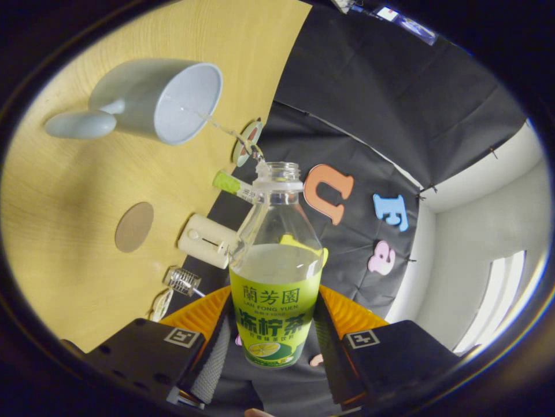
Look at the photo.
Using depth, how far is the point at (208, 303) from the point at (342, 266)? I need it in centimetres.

About 99.0 centimetres.

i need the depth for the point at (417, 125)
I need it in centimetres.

About 80.0 centimetres.

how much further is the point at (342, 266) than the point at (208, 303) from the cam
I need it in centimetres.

About 85.1 centimetres.

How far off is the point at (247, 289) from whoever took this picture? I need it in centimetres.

About 9.6 centimetres.

